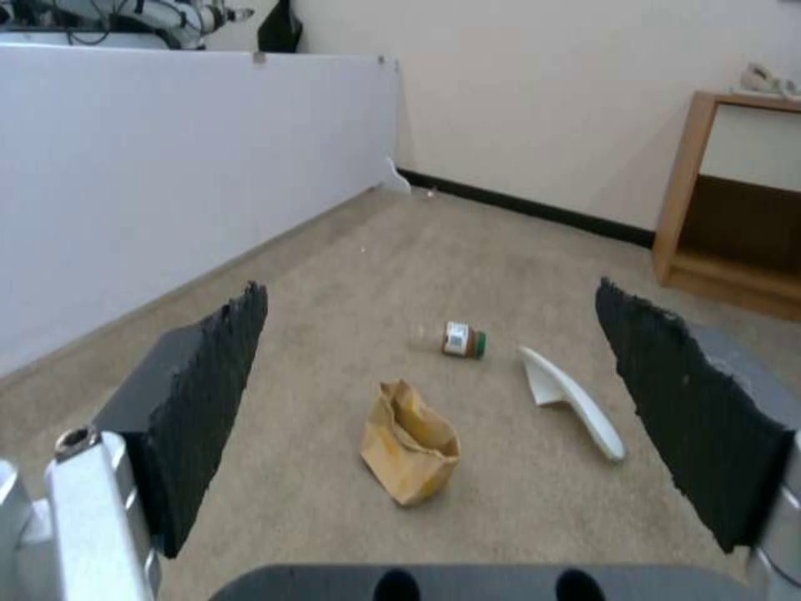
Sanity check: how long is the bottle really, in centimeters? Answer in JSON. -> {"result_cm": 9.4}
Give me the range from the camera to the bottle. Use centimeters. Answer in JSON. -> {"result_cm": 88.2}
